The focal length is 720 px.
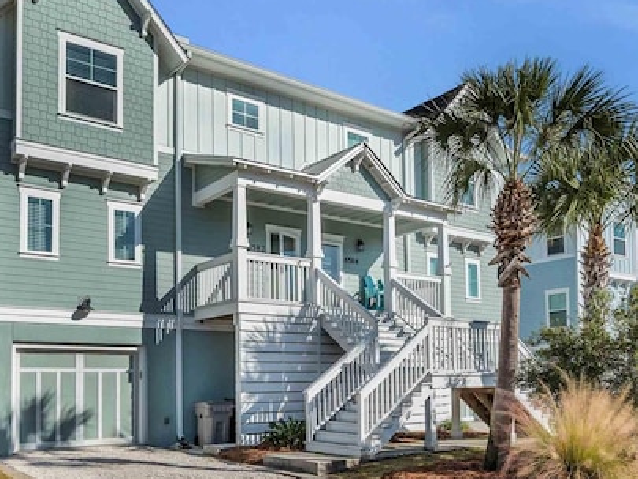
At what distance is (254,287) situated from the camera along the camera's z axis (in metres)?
15.6

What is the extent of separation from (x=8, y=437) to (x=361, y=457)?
6911 millimetres

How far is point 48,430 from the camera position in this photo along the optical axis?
14.2m

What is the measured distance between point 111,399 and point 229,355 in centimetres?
303

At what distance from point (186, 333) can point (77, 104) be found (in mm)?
5593

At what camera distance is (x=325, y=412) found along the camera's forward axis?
13109mm

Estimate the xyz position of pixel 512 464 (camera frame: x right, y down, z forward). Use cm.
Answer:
(275, 320, 1038)

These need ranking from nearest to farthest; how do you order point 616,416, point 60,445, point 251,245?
point 616,416 < point 60,445 < point 251,245

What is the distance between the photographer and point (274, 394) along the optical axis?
15.2 metres

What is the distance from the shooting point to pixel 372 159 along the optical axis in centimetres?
1763

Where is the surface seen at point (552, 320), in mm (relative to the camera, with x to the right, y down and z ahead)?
(9150, 3226, 29133)

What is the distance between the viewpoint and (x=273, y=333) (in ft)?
50.6

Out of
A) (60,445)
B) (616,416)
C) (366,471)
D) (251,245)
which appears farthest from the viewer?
(251,245)

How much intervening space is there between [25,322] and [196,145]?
5.88 meters

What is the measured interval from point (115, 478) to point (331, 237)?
10.4m

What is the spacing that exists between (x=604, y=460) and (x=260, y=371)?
7743 millimetres

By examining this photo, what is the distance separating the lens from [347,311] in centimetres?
1597

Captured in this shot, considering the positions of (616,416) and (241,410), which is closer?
(616,416)

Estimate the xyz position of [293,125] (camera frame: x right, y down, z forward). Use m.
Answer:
(-0.69, -3.04, 19.27)

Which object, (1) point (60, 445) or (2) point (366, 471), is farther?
(1) point (60, 445)

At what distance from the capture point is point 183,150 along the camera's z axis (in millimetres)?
16854

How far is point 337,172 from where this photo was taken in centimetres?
1708
